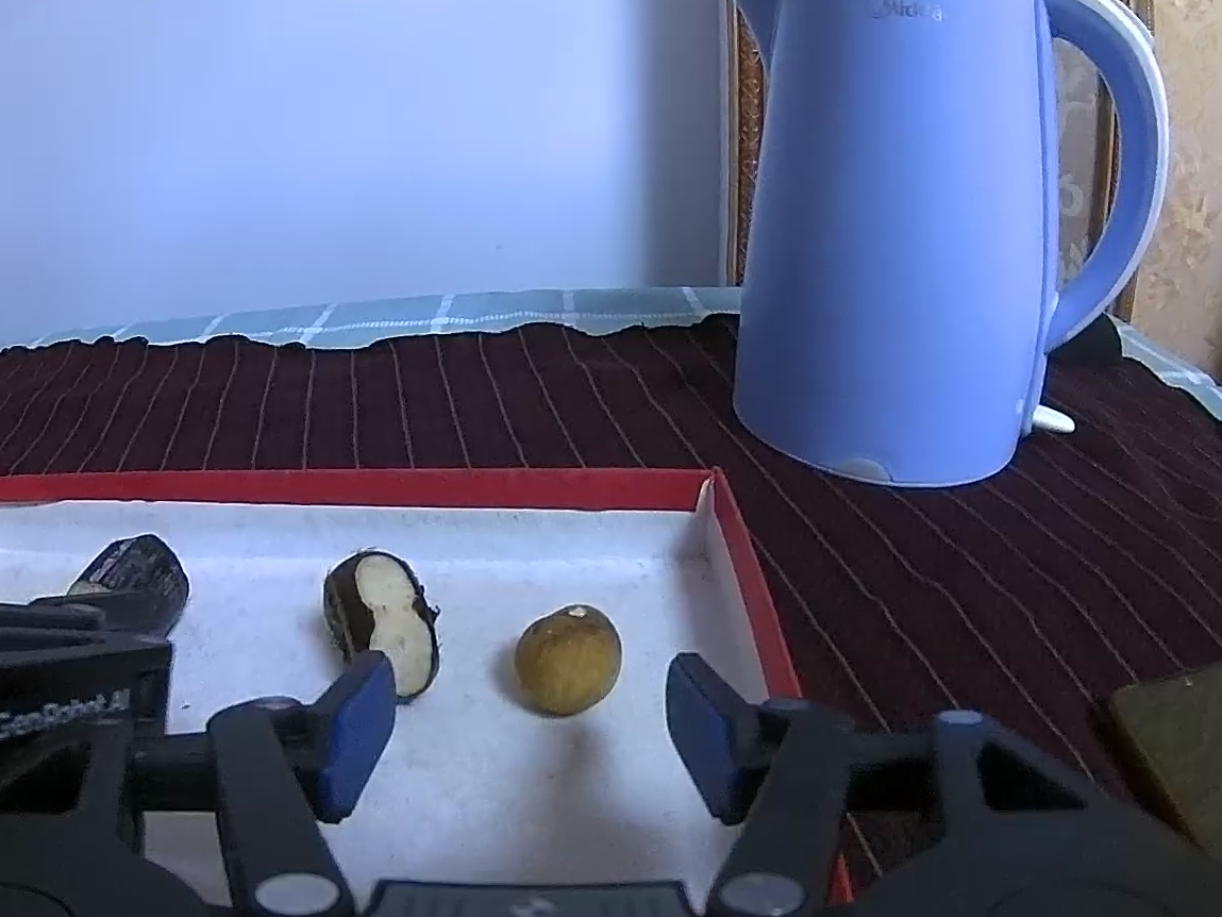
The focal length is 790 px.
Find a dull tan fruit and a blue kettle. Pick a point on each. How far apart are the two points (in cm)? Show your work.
Dull tan fruit: at (571, 651), depth ≈ 19.9 cm
Blue kettle: at (903, 300), depth ≈ 29.0 cm
Gap in the image plane ≈ 18.2 cm
Depth gap = 29.0 - 19.9 = 9.1 cm
Distance = √(gap in the image plane² + depth gap²) = √(18.2² + 9.1²) = 20.3 cm
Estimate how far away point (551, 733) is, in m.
0.204
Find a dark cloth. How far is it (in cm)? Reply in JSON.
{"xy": [1080, 573], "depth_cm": 24.6}
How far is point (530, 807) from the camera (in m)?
0.182
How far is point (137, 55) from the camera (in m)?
0.715
